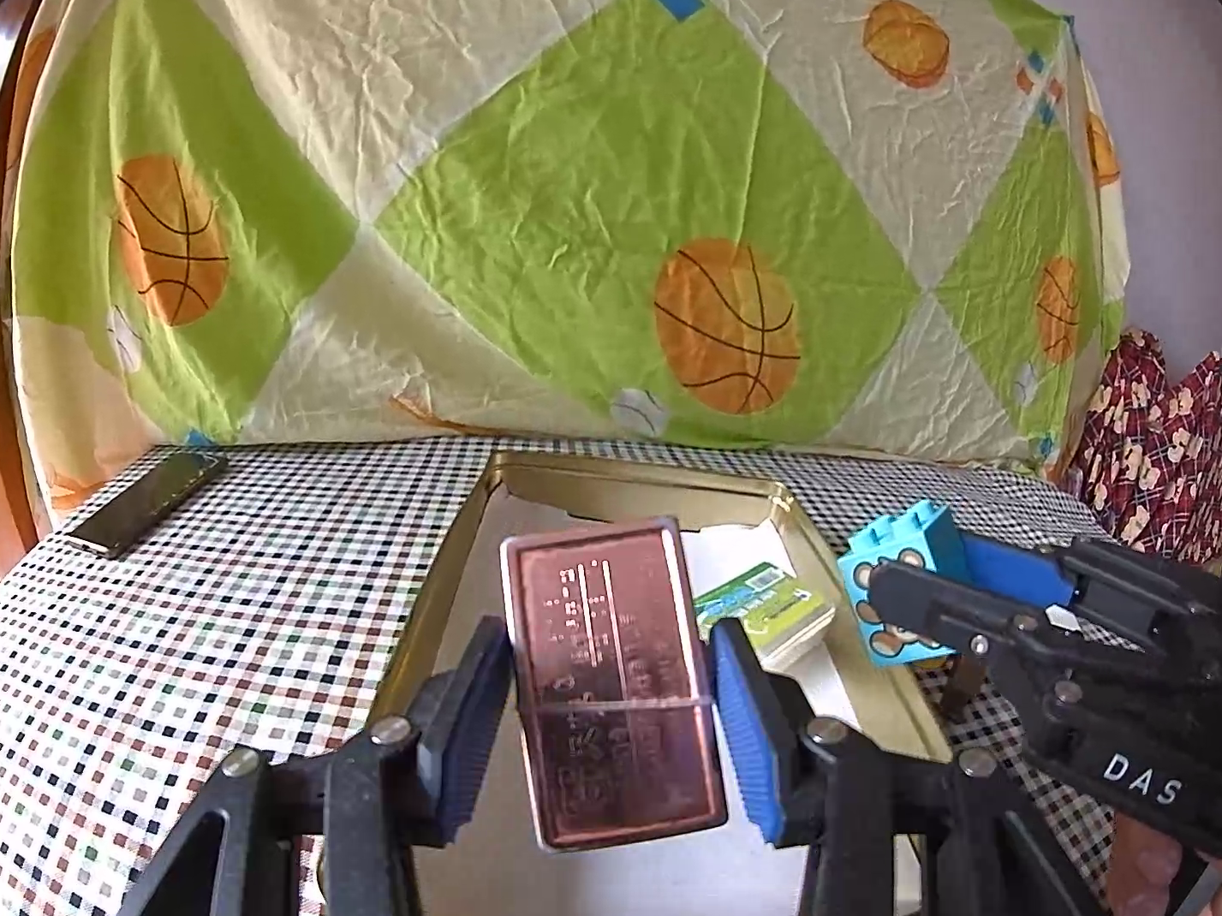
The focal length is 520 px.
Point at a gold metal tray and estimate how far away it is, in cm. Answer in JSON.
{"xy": [583, 486], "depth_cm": 33.9}
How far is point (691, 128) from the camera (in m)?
0.349
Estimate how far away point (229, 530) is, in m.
0.289
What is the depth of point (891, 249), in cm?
43.0
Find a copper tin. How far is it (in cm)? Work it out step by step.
Pixel: (612, 680)
Endpoints: (518, 696), (706, 671)
Size in pixels = sqrt((706 - 518)^2 + (696 - 671)^2) = 190 px
Actual size: about 4.0 cm
Depth = focal length * actual size / size in pixels = 520 * 4.0 / 190 = 10.9 cm
